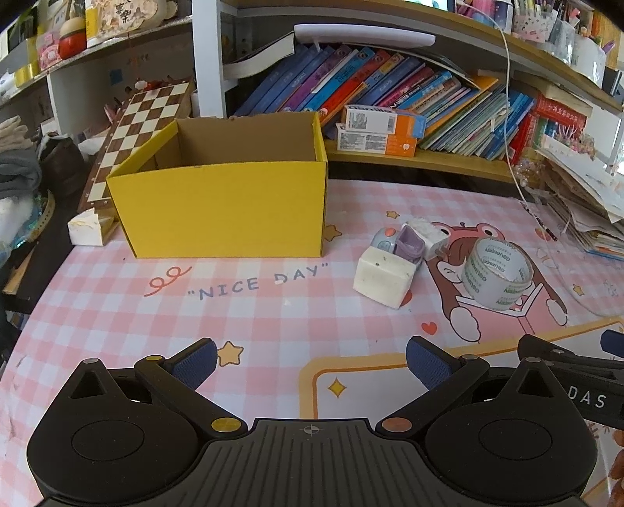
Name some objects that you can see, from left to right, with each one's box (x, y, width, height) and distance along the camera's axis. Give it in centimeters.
1. yellow cardboard box: [107, 112, 220, 146], 26.9 cm
2. book: [223, 32, 72, 48], 38.2 cm
3. book: [233, 46, 72, 71], 44.2 cm
4. book: [250, 44, 59, 71], 44.7 cm
5. book: [259, 45, 64, 68], 44.3 cm
6. book: [265, 46, 69, 67], 41.9 cm
7. book: [280, 45, 71, 66], 45.9 cm
8. book: [304, 47, 71, 64], 40.8 cm
9. book: [319, 50, 71, 76], 47.7 cm
10. orange and white box: [336, 123, 81, 34], 47.2 cm
11. orange and white box: [342, 105, 84, 34], 44.3 cm
12. book: [349, 53, 55, 50], 41.3 cm
13. white cube: [353, 246, 64, 63], 26.9 cm
14. book: [357, 57, 67, 48], 41.7 cm
15. book: [375, 66, 59, 41], 43.7 cm
16. purple plastic object: [394, 226, 31, 37], 31.8 cm
17. white cube: [406, 218, 43, 43], 32.7 cm
18. clear tape roll: [462, 238, 72, 72], 26.5 cm

